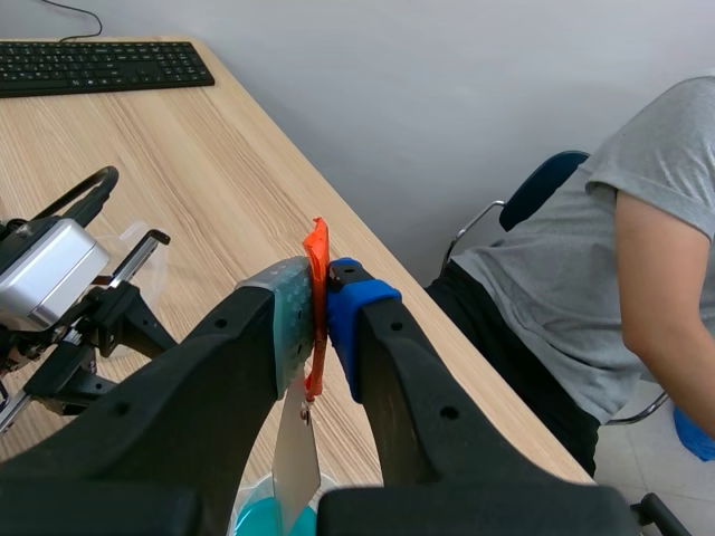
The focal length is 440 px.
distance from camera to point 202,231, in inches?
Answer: Roughly 21.6 inches
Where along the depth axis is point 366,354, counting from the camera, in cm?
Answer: Roughly 9.6 centimetres
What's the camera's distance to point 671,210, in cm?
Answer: Roughly 57.3 centimetres
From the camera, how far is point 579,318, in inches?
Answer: Roughly 28.4 inches
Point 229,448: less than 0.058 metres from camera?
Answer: Nope
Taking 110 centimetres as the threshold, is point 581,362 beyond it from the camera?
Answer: Nope
